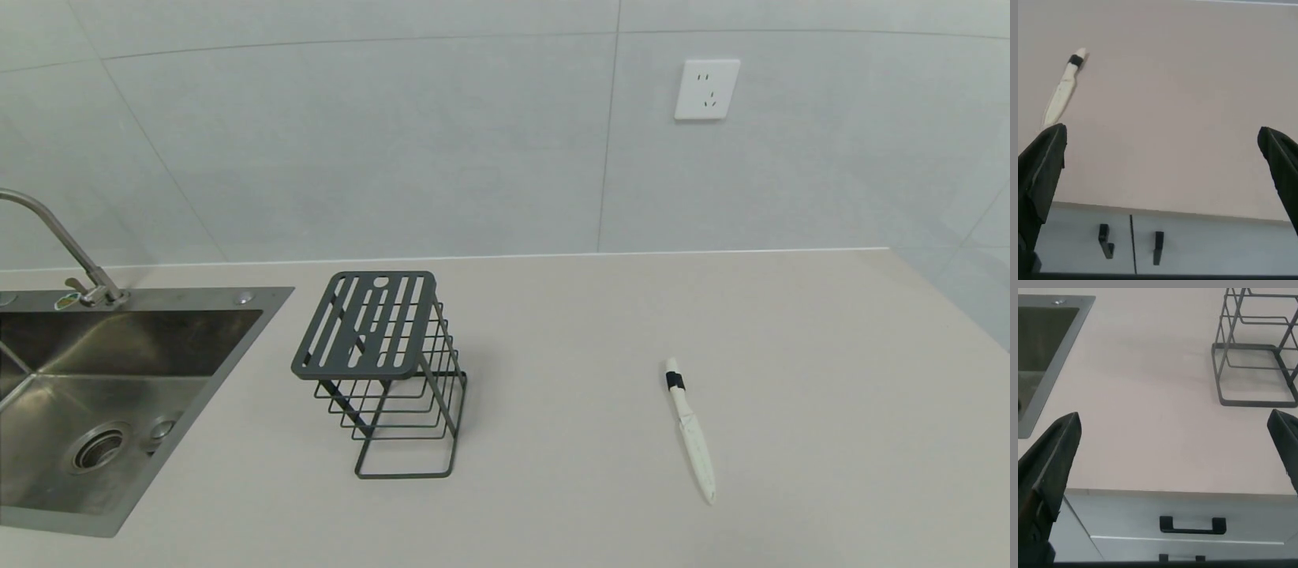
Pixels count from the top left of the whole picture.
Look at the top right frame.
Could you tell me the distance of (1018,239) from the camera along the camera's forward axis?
7.5 cm

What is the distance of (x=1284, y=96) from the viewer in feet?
1.293

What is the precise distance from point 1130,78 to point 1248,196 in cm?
24.0

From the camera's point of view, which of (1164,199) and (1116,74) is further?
(1116,74)

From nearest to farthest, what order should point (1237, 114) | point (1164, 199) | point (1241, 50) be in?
point (1164, 199) < point (1237, 114) < point (1241, 50)

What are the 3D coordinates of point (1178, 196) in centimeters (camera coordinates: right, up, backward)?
(2.2, -6.4, -28.7)

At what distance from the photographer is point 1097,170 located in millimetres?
300

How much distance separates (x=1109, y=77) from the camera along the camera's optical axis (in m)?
0.395

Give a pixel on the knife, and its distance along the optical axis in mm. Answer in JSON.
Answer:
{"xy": [1064, 88], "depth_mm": 370}

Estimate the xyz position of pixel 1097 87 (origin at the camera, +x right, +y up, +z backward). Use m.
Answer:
(-0.091, 0.079, -0.380)

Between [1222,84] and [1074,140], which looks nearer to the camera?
[1074,140]

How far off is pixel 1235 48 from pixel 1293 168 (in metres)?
0.415

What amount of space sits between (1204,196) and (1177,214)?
0.036 metres

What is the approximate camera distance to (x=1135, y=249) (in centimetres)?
42.5

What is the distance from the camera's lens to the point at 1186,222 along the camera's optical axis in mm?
313

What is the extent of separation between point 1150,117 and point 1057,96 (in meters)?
0.138

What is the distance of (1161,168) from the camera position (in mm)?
305

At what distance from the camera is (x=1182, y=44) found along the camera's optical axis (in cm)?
45.9
